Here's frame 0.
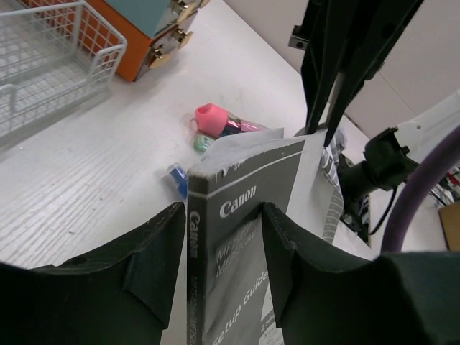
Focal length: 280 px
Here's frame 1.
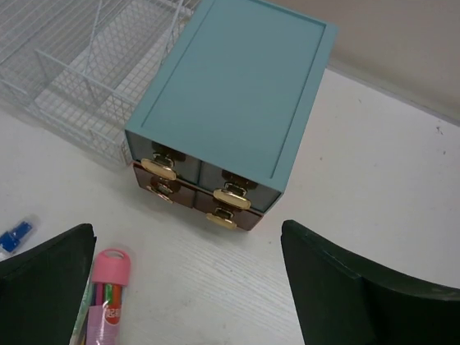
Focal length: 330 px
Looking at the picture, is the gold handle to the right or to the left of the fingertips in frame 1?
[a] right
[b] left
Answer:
b
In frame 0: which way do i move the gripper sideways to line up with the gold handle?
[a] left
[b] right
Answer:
a
